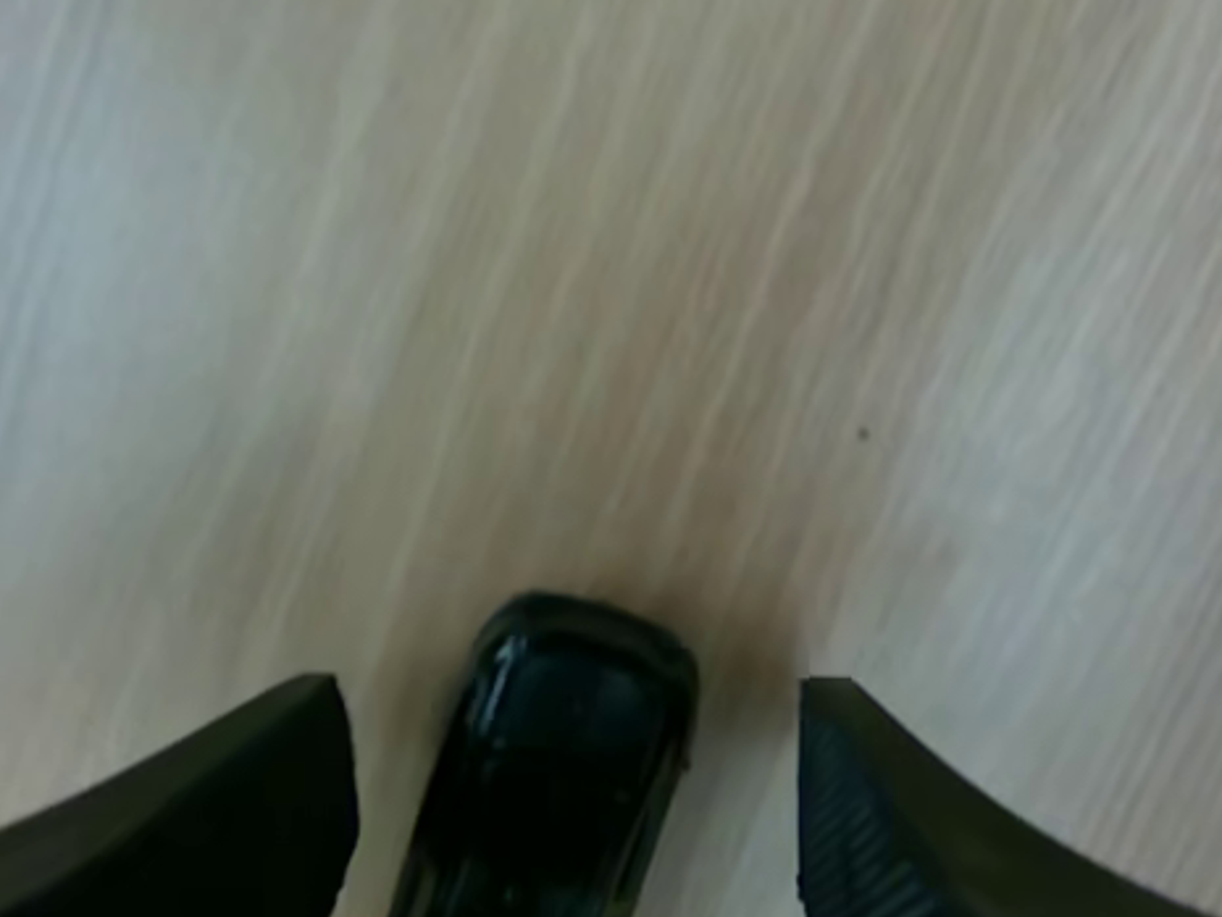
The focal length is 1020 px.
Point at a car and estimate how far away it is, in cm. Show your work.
Pixel: (545, 807)
Edge pixels: (425, 805), (643, 882)
Span in the image = sqrt((643 - 425)^2 + (882 - 805)^2) = 231 px
Real span: about 2.7 cm
Depth = focal length * real span / span in the image = 1020 * 2.7 / 231 = 11.9 cm
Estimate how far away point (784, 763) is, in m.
0.135
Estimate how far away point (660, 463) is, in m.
0.128
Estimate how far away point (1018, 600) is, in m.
0.133
